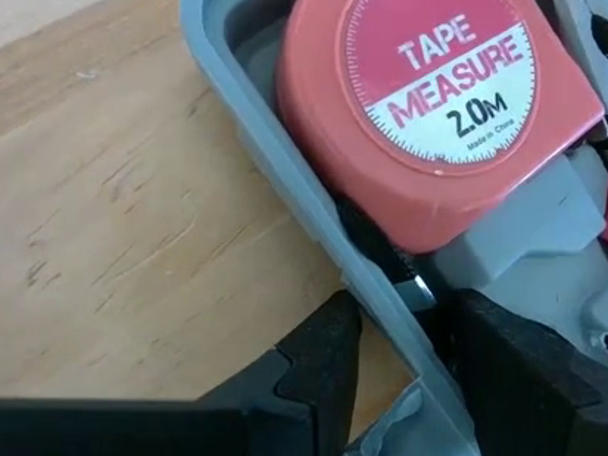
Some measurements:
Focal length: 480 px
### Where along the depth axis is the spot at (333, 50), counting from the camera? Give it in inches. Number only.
3

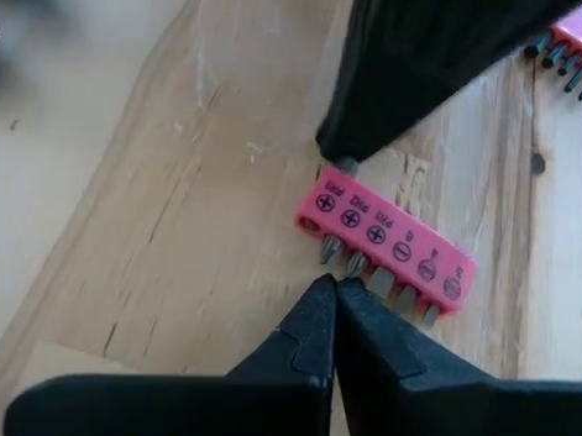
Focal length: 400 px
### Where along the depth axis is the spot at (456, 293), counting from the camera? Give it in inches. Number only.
4

